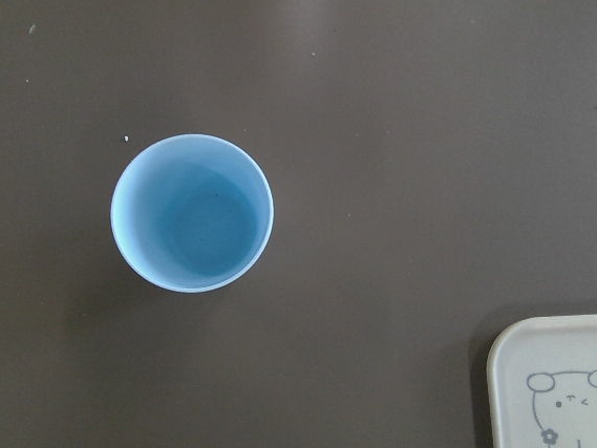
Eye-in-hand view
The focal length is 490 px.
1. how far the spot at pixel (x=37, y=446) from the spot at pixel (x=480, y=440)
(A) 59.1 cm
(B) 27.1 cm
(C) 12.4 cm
B
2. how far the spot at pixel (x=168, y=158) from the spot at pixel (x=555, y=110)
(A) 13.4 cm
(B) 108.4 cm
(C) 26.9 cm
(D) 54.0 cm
C
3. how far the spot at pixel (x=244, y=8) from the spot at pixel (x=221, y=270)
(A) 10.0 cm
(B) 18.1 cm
B
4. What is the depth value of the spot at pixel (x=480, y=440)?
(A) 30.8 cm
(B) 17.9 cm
A
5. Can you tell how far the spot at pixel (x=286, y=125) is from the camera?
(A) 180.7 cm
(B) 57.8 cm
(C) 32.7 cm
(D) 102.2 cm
C
